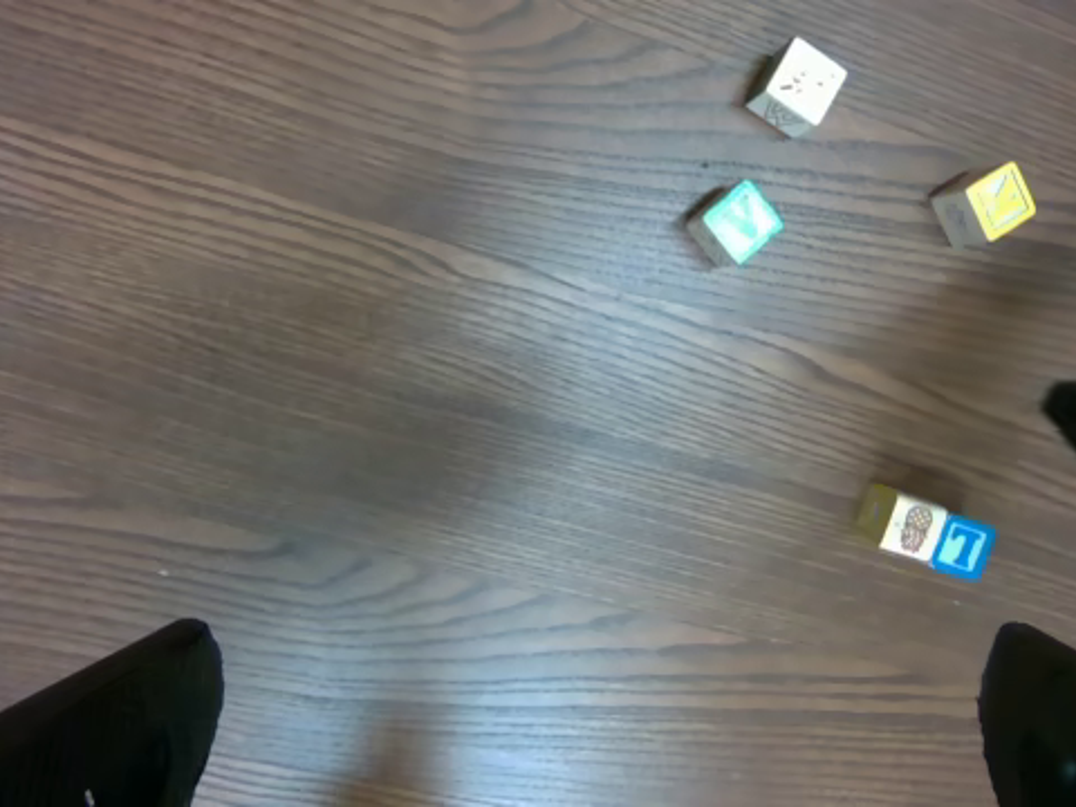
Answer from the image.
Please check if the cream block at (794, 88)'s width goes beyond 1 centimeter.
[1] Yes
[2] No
1
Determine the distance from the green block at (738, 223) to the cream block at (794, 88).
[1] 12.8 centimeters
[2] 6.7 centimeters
2
